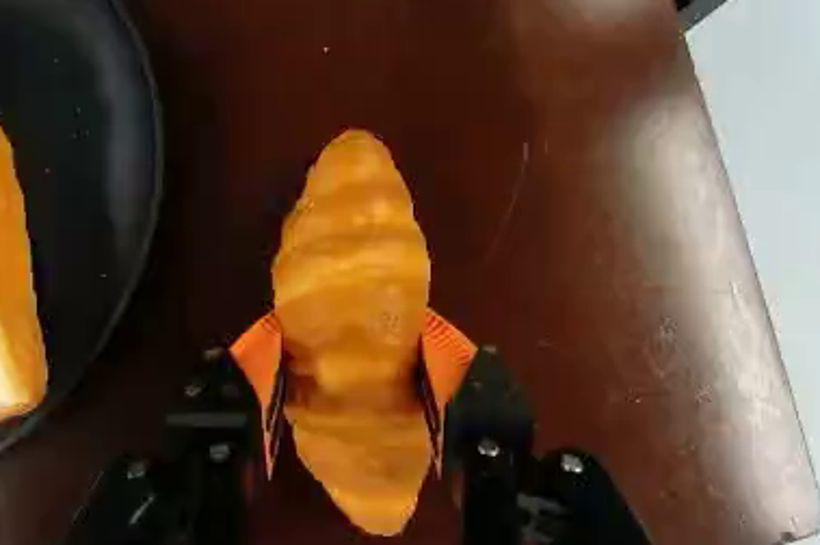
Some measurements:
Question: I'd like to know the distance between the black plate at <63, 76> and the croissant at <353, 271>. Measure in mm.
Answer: My estimate is 154 millimeters.

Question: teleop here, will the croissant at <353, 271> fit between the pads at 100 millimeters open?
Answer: Yes

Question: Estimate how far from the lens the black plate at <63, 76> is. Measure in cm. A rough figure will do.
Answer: 22 centimeters.

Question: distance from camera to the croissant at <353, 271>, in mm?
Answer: It's 170 millimeters away.

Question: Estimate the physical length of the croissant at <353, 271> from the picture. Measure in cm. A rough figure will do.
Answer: 14 centimeters.

